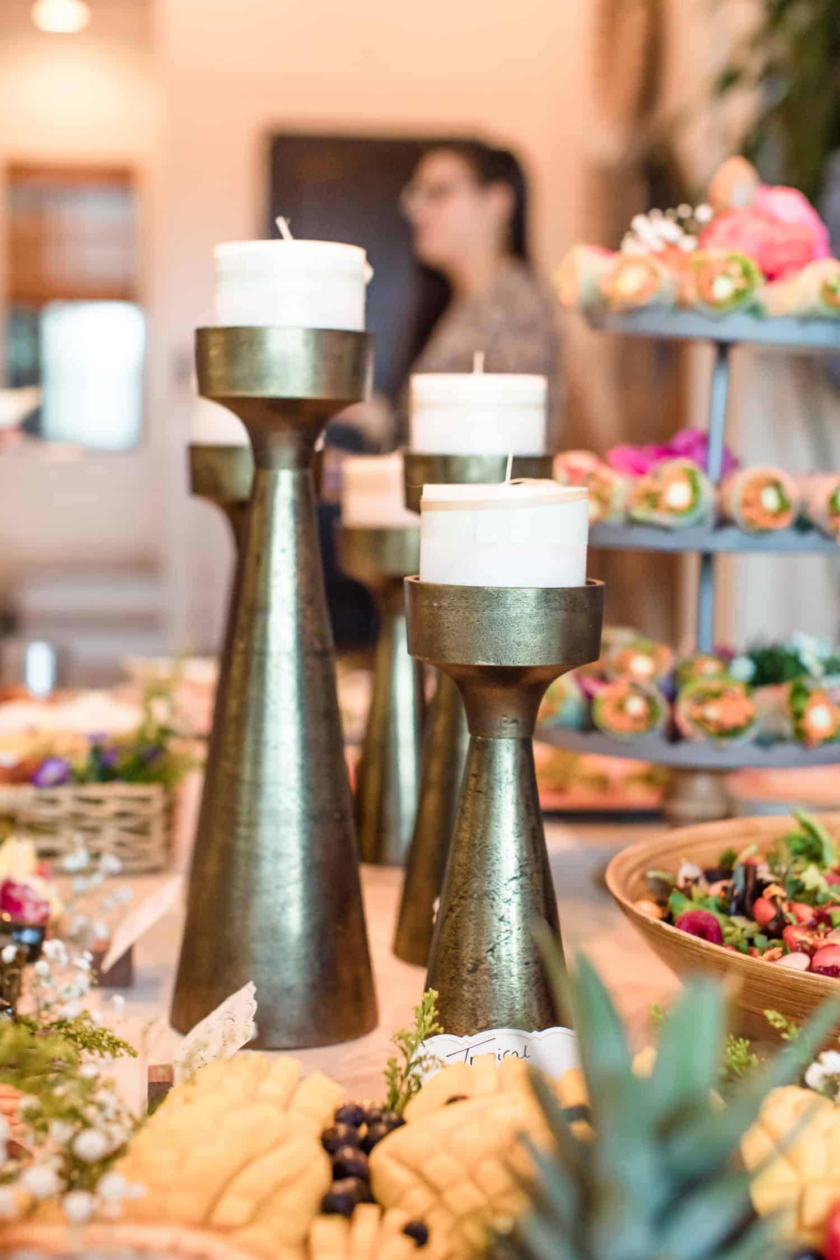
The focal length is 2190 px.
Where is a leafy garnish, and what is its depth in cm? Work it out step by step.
Position in the image: (412, 1055)
Opposite edges: (393, 1110), (433, 989)
Span in pixels = sqrt((433 - 393)**2 + (1110 - 989)**2) = 127 px
Actual span ~ 5.2 cm
Depth = focal length * actual span / span in pixels = 2190 * 5.2 / 127 = 89.7 cm
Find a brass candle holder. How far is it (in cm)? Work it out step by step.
Position in the image: (277, 721)
Opposite edges: (277, 1049), (282, 328)
Span in pixels = sqrt((282 - 277)**2 + (1049 - 328)**2) = 721 px
Actual span ~ 34.8 cm
Depth = focal length * actual span / span in pixels = 2190 * 34.8 / 721 = 105.7 cm
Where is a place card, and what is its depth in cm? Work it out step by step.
Position in the image: (509, 1047)
Opposite edges: (423, 1047), (577, 1049)
Span in pixels = sqrt((577 - 423)**2 + (1049 - 1047)**2) = 154 px
Actual span ~ 6.5 cm
Depth = focal length * actual span / span in pixels = 2190 * 6.5 / 154 = 92.4 cm
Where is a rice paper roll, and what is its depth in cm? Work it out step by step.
Position in the image: (673, 495)
Opposite edges: (628, 502), (713, 491)
Span in pixels = sqrt((713 - 628)**2 + (502 - 491)**2) = 86 px
Actual span ~ 5.6 cm
Depth = focal length * actual span / span in pixels = 2190 * 5.6 / 86 = 142.6 cm
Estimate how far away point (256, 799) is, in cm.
104.8
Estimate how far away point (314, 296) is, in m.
1.037
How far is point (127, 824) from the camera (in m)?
1.394
